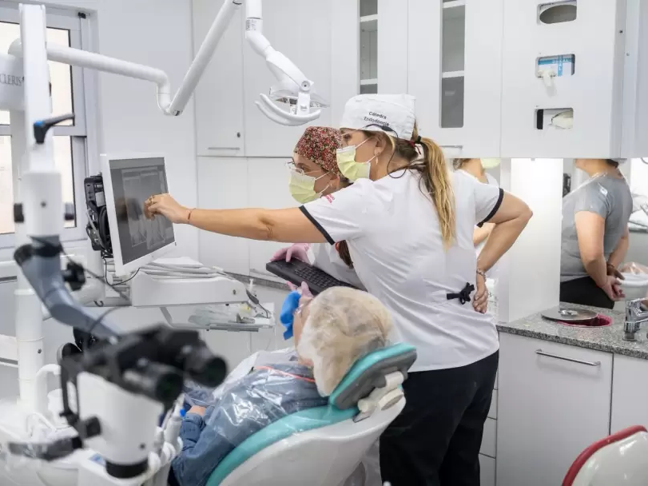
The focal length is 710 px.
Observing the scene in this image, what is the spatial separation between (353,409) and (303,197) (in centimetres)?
105

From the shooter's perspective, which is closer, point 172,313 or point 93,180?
point 93,180

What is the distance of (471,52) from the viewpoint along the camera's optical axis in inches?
100

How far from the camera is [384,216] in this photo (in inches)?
74.6

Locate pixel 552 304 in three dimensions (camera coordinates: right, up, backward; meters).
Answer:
(0.95, -0.25, -2.96)

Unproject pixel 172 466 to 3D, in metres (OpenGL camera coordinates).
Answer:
(-0.36, -0.53, -1.70)

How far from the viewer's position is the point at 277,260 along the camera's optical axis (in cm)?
240

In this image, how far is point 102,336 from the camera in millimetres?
1010

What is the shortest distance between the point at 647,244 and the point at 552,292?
28.3 inches

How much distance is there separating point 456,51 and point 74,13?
1851 millimetres

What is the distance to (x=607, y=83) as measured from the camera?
225cm

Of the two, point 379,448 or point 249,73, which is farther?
point 249,73

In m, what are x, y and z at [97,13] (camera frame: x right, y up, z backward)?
(-1.08, 1.09, -3.36)

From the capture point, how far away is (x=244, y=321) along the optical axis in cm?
241

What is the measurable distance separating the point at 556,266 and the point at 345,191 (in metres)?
1.38

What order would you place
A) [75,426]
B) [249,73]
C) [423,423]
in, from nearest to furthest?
[75,426], [423,423], [249,73]

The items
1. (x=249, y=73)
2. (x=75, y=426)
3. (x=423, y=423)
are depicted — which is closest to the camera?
(x=75, y=426)

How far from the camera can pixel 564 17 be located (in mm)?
2387

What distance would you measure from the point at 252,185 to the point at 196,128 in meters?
0.52

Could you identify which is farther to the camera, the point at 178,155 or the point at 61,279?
the point at 178,155

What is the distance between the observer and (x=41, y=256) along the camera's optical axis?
108 cm

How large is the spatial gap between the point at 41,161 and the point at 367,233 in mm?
895

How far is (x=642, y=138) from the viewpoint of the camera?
234 centimetres
